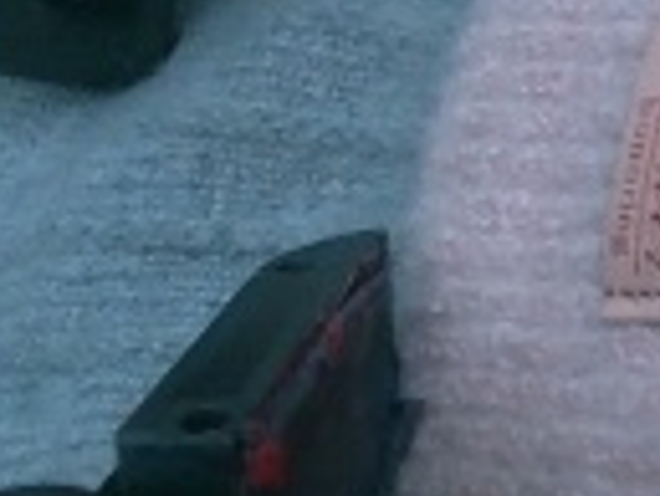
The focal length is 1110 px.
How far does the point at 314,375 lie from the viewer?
78 millimetres

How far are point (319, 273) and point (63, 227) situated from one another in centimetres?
5.9

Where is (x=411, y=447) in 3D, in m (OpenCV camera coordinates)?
(0.007, 0.016, 0.092)

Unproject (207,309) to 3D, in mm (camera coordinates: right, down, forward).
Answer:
(-12, 7, 125)

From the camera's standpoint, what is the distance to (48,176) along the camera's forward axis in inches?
6.04

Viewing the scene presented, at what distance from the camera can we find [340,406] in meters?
0.082

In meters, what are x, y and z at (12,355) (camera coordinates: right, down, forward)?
(-0.034, 0.012, 0.135)

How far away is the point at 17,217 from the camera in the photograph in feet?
0.494

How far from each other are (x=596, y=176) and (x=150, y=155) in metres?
0.066

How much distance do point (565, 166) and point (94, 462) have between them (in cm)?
5.8

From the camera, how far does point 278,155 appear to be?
0.433ft

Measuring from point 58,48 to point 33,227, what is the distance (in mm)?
22

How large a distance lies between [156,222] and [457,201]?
0.046 m

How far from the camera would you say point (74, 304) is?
13.4cm

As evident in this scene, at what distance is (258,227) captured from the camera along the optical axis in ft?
0.420

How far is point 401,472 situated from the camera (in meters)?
0.092

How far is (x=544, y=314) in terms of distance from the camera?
8.9cm
